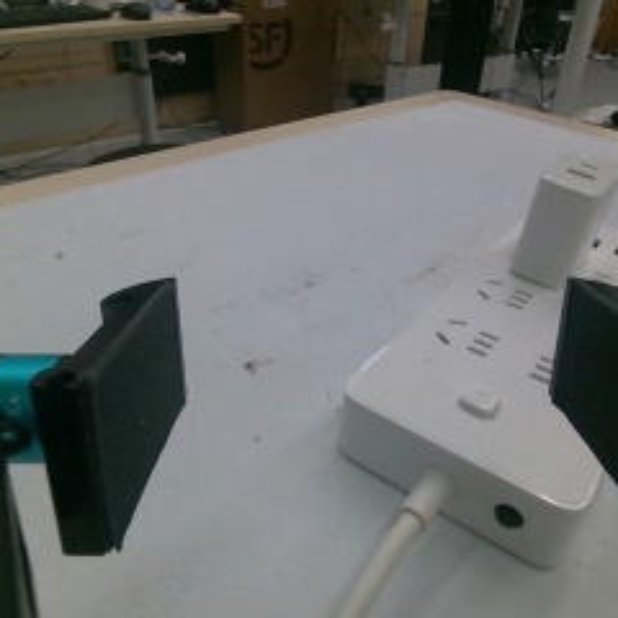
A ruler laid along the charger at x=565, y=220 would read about 2.5 in.
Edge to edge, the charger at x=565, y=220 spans 1.2 in.
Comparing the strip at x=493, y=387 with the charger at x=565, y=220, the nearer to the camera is the strip.
